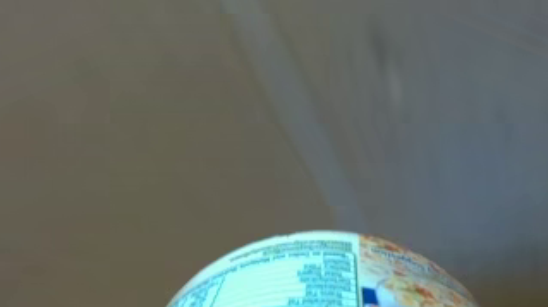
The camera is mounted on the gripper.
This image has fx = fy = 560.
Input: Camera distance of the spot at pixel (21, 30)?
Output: Approx. 235 millimeters
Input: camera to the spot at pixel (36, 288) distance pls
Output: Approx. 357 millimeters
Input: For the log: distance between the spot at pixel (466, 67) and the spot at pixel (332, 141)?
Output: Approx. 57 millimeters
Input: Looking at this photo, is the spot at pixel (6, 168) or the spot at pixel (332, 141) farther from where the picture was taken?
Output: The spot at pixel (6, 168)
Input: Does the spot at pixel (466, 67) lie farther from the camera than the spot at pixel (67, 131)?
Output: No
